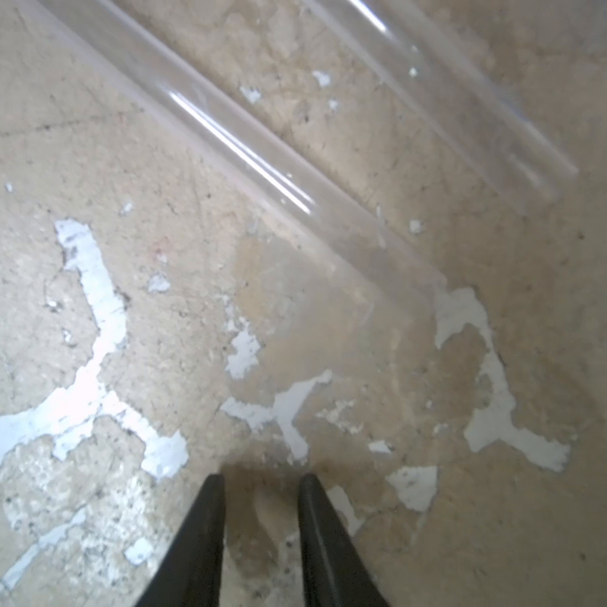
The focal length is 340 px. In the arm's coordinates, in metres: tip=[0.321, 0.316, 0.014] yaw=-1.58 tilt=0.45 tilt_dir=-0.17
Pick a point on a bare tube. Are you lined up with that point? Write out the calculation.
Bare tube: at (385, 30)
Going straight down, the gripper lands at: (261, 489)
Gap right in the picture ≈ 0.032 m
Gap up in the picture ≈ 0.120 m
Picture right, in the arm's axes = (cos(yaw), sin(yaw)) = (cos(-1.58), sin(-1.58)) = (-0.009, -1.000)
Picture up, in the arm's axes = (-sin(yaw), cos(yaw)) = (1.000, -0.009)
Move = gap right · picture right + gap up · picture up = 0.032 · (-0.009, -1.000) + 0.120 · (1.000, -0.009) = (0.120, -0.033) m
New position = tip + move = (0.321, 0.316) + (0.120, -0.033) = (0.441, 0.283) m
Length of the move = √(0.120² + (-0.033)²) = 0.124 m
Lined up (within 0.02 m)? 0.124 ≥ 0.02, so no
